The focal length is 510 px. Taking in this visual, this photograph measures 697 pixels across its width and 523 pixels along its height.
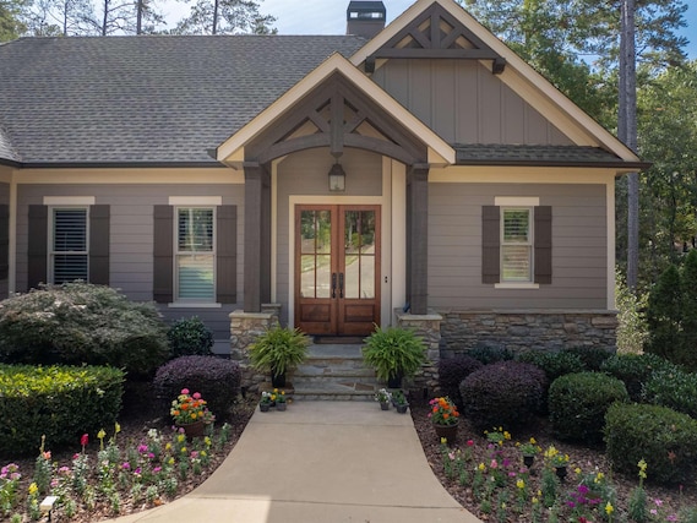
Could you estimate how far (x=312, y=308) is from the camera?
846cm

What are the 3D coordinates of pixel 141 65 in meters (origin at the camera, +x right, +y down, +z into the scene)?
(-4.44, -4.20, 10.84)

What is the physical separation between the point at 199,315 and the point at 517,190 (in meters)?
5.68

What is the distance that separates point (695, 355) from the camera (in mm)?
7942

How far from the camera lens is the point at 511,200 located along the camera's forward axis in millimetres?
8444

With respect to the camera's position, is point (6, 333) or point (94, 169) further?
point (94, 169)

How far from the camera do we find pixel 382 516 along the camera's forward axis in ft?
12.8

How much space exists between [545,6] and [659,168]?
21.2ft

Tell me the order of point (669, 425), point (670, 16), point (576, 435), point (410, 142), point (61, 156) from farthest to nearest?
1. point (670, 16)
2. point (61, 156)
3. point (410, 142)
4. point (576, 435)
5. point (669, 425)

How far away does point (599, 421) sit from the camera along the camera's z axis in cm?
533

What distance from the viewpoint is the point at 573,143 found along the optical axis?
867cm

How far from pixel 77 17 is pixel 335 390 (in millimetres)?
21808

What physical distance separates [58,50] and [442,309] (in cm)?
1019

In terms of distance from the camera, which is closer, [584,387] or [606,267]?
[584,387]

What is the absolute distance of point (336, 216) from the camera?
851 centimetres

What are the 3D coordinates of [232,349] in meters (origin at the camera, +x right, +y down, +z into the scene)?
(-1.59, 1.21, 6.94)

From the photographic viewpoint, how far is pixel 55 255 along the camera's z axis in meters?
8.57

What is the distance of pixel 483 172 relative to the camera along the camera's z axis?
27.4ft

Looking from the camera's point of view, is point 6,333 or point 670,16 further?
point 670,16

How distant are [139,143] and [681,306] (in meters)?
9.29

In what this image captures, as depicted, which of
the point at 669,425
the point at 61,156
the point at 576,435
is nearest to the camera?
the point at 669,425

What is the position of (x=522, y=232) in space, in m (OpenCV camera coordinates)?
(2.93, -0.50, 8.60)

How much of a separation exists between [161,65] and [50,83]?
2.20 metres
